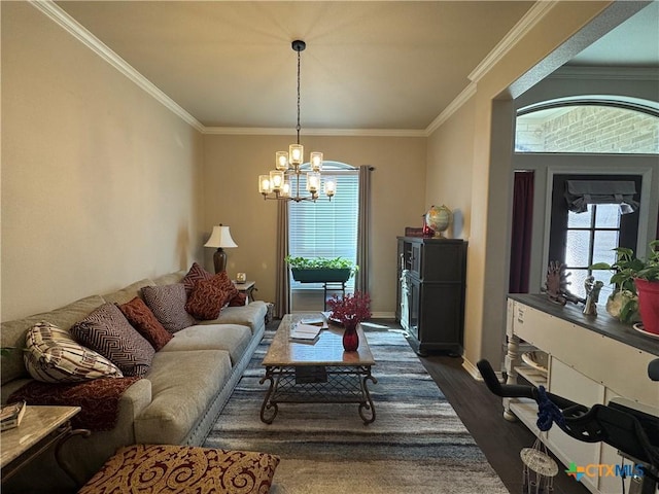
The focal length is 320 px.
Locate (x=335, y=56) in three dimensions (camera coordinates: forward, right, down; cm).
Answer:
(277, 5, -167)

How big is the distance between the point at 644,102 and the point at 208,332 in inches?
191

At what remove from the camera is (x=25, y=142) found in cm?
200

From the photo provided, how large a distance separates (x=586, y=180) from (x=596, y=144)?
0.39 meters

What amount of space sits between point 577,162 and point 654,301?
8.38 ft

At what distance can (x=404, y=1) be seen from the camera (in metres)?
2.07

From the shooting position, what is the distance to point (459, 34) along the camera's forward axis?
2432 millimetres

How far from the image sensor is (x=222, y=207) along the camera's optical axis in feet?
16.5

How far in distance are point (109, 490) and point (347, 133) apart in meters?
4.70

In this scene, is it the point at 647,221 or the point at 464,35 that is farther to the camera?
the point at 647,221

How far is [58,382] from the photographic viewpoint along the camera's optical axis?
171 centimetres

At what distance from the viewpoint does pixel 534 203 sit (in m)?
3.46

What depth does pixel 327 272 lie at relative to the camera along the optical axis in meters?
4.73

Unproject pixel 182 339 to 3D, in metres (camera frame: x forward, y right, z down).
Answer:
(2.74, -1.27, 0.80)

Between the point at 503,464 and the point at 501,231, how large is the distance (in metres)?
1.85

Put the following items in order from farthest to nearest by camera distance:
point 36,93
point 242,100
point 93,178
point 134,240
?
point 242,100
point 134,240
point 93,178
point 36,93

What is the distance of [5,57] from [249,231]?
10.9 feet

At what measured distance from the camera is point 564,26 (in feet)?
6.38

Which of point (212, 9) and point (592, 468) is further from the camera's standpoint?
point (212, 9)

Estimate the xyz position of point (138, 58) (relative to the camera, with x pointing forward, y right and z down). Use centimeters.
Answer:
(284, -171, -169)

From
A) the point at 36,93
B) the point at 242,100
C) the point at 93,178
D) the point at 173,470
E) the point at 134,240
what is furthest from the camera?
the point at 242,100

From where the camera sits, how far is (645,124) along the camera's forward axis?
11.0 feet

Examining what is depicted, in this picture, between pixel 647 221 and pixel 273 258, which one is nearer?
pixel 647 221
